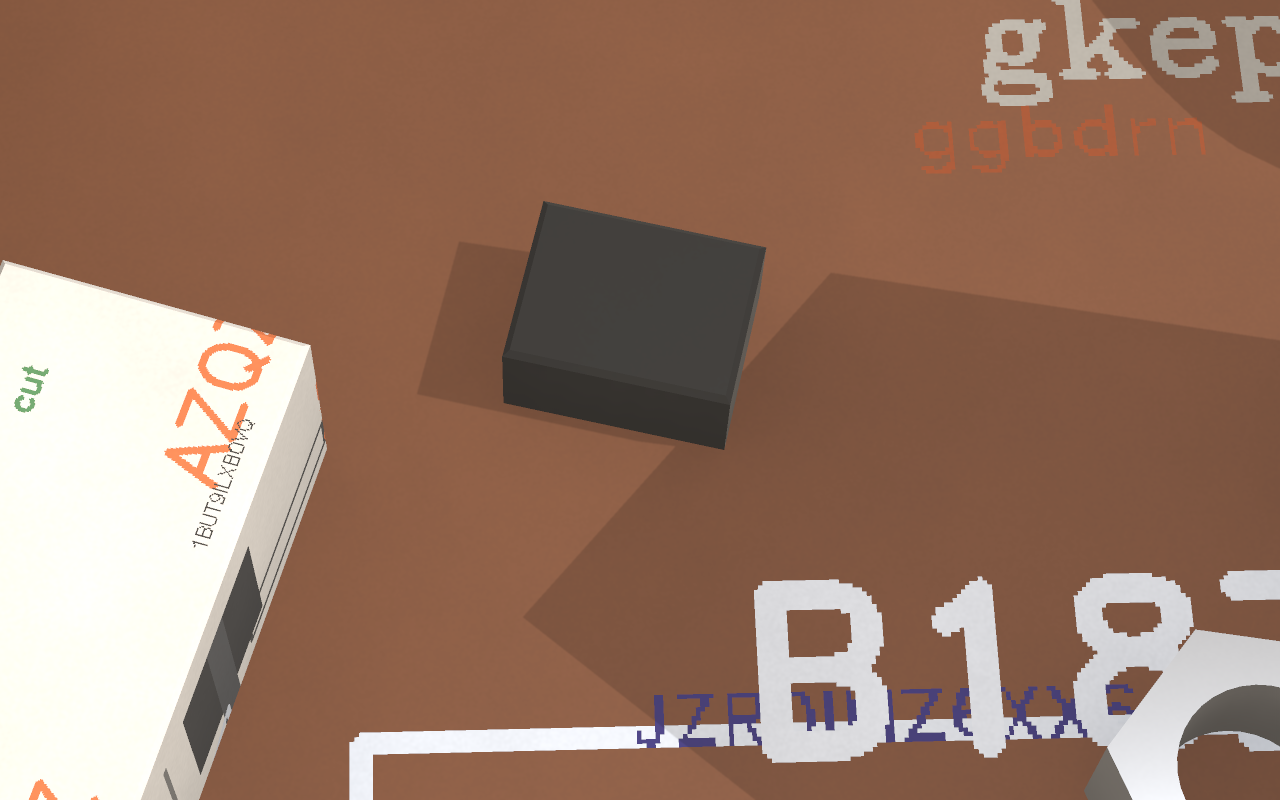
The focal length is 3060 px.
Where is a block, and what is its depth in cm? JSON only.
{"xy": [632, 325], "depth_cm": 45.1}
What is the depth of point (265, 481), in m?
0.423
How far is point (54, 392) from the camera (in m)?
0.423
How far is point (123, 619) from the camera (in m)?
0.409
